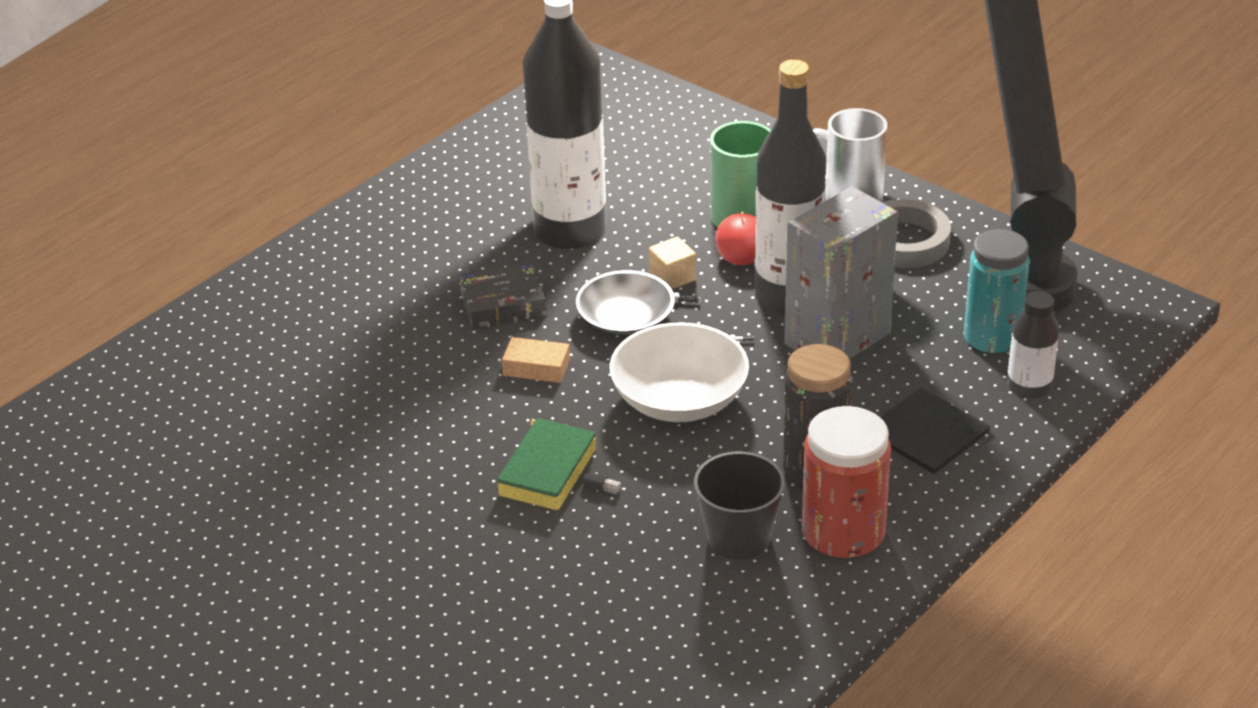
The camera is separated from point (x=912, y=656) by 3.09m.
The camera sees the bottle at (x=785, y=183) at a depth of 2.33m.
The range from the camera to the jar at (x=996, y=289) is 2.32m.
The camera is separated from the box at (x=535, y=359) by 2.35m.
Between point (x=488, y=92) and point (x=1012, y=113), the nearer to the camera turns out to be point (x=1012, y=113).
